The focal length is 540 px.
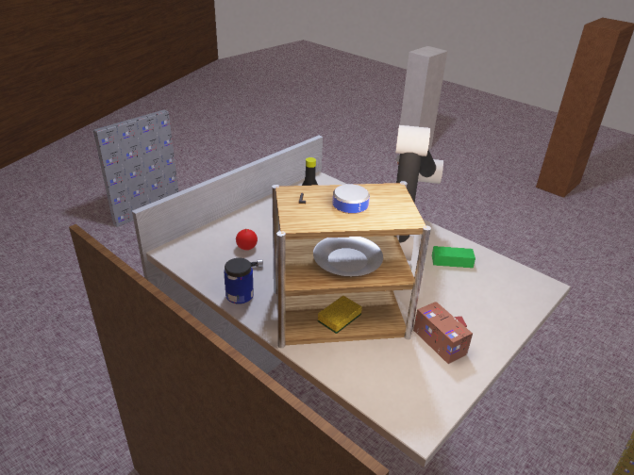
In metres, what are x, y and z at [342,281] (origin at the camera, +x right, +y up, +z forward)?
(0.060, -0.105, 1.274)

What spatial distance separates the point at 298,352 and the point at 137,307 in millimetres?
410

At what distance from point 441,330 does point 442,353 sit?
6.5 centimetres

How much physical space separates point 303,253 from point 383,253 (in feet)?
0.676

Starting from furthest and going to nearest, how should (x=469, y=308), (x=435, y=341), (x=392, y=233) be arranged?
(x=469, y=308), (x=435, y=341), (x=392, y=233)

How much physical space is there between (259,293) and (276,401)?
0.516m

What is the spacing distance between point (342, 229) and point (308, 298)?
356mm

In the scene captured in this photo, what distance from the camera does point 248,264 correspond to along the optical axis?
4.690 ft

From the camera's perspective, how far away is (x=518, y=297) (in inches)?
59.85

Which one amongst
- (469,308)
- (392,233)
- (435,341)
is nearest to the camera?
(392,233)

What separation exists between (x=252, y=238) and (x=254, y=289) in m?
0.189

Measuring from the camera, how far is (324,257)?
1335 mm

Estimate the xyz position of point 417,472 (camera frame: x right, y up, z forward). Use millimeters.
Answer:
(389, -912, 2068)

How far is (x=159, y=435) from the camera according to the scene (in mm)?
1640

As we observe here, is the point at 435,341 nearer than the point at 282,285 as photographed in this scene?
No

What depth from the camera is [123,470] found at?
204.3 cm

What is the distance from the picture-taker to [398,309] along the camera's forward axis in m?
1.436

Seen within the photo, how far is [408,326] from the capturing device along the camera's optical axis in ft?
4.402

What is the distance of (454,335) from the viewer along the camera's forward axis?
128.0cm

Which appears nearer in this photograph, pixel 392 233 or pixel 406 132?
pixel 392 233

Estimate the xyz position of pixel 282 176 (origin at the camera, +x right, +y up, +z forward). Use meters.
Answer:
(-0.126, 0.222, 1.967)

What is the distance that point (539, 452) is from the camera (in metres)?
2.154
